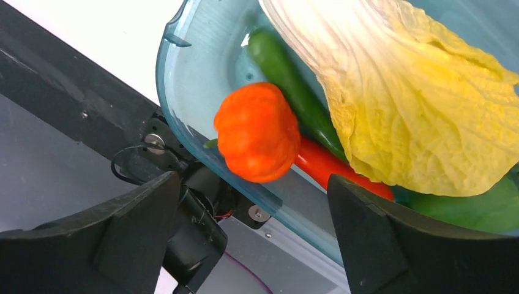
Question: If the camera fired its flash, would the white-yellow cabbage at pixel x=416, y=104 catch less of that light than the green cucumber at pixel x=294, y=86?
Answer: No.

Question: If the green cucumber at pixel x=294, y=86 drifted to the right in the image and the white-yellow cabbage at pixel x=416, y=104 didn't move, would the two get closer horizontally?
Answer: Yes.

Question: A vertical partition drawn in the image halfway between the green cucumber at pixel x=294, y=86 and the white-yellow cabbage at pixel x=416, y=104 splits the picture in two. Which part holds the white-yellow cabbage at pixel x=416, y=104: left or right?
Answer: Right.

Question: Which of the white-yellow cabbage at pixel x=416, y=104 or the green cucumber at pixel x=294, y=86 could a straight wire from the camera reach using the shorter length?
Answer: The white-yellow cabbage.

